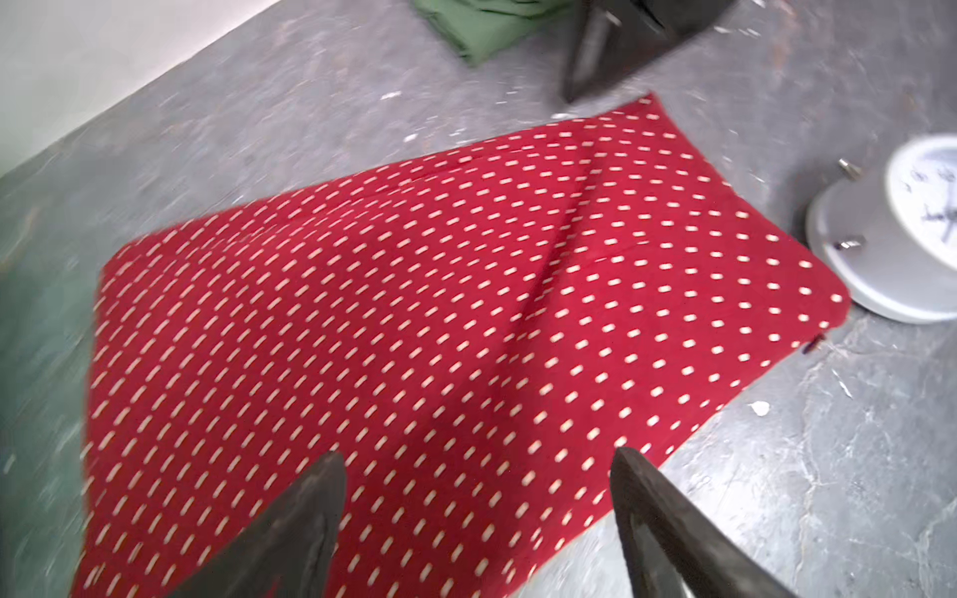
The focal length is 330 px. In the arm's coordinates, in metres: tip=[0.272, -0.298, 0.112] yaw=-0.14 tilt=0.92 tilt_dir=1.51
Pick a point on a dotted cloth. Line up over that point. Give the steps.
Dotted cloth: pixel (470, 316)
Spot straight below the gripper: (495, 467)
Offset right in the picture ≈ -0.013 m
Offset up in the picture ≈ 0.076 m
Picture right, in the arm's axes = (cos(yaw), sin(yaw)) = (cos(-0.14), sin(-0.14)) = (0.990, -0.140)
Picture up, in the arm's axes = (-sin(yaw), cos(yaw)) = (0.140, 0.990)
Move = offset right × picture right + offset up × picture up = -0.013 × (0.990, -0.140) + 0.076 × (0.140, 0.990) = (-0.002, 0.077) m
Goal = tip + move = (0.272, -0.298) + (-0.002, 0.077) = (0.270, -0.221) m
Length of the move = √((-0.002)² + 0.077²) = 0.077 m
Lined up to begin with (within 0.02 m)? 0.077 ≥ 0.02, so no
